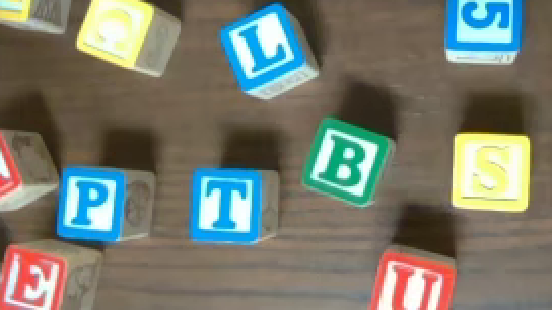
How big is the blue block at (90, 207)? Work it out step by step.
Physical size: about 3.1 cm
Edge pixels: (88, 240), (94, 170)
Size in the image = sqrt((94 - 88)^2 + (240 - 170)^2) = 70 px
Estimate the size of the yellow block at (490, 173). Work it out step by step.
Physical size: about 3.1 cm
Edge pixels: (489, 210), (493, 133)
Size in the image = sqrt((493 - 489)^2 + (210 - 133)^2) = 77 px
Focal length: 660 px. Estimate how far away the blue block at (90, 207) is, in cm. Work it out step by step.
Distance from the camera = focal length * physical size / size in the image = 660 * 3.1 / 70 = 29.2 cm
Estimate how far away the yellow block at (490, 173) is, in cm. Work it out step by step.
Distance from the camera = focal length * physical size / size in the image = 660 * 3.1 / 77 = 26.6 cm
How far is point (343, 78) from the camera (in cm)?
30.5
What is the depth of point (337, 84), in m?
0.305
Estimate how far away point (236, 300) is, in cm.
30.4
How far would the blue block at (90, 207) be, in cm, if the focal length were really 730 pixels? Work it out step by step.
Distance from the camera = focal length * physical size / size in the image = 730 * 3.1 / 70 = 32.3 cm
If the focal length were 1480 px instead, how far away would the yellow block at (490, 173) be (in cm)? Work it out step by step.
Distance from the camera = focal length * physical size / size in the image = 1480 * 3.1 / 77 = 59.6 cm
